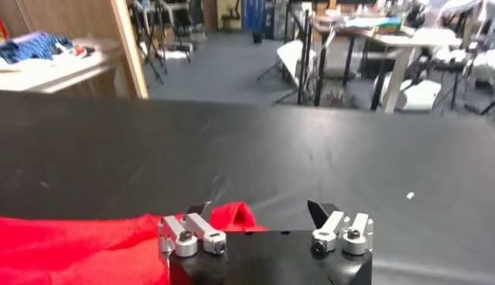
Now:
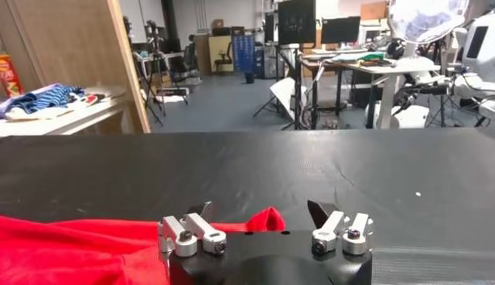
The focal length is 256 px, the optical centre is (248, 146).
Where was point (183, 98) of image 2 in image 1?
[186, 55]
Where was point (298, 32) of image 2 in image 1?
out of view
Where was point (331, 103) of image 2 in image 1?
[339, 71]
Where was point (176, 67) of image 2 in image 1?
[180, 20]
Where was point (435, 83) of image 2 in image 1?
[453, 60]
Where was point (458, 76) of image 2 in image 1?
[479, 53]
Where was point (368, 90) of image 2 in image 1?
[380, 61]
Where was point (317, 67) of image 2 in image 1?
[328, 32]
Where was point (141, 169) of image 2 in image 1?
[119, 140]
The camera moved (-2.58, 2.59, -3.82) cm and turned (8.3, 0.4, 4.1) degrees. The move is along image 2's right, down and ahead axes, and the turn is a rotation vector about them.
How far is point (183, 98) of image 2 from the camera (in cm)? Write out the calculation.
In image 1: (186, 55)
Lens distortion: small
With the camera's turn undone = (186, 55) rotated by (-8.3, -0.4, -4.1) degrees = (182, 99)
Disparity in x = 182 − 183 = -1 px, too small to triangulate
Depth by eye ≈ 459.9 cm
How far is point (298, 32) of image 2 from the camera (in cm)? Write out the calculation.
In image 1: out of view, so can't triangulate
Depth by eye ≈ 199.3 cm
